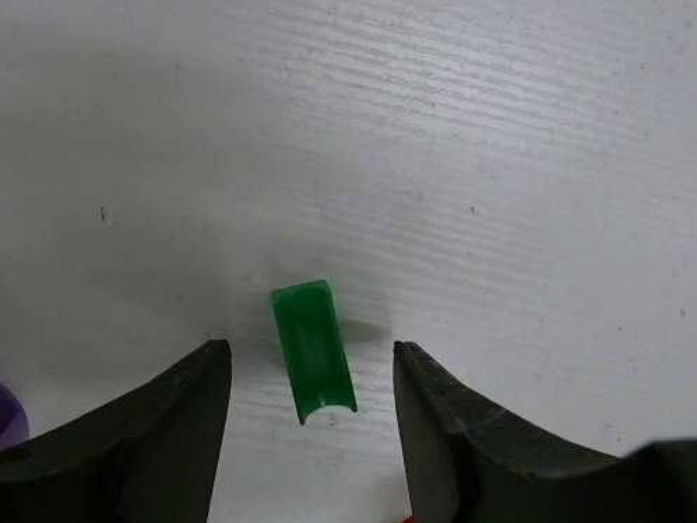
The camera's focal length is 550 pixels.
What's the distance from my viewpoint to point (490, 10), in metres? 0.138 m
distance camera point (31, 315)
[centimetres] 13.7 cm
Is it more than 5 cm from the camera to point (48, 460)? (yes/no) yes
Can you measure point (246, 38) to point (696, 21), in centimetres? 11.7 cm
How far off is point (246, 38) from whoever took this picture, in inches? 5.1 in
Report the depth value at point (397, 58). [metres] 0.137 m
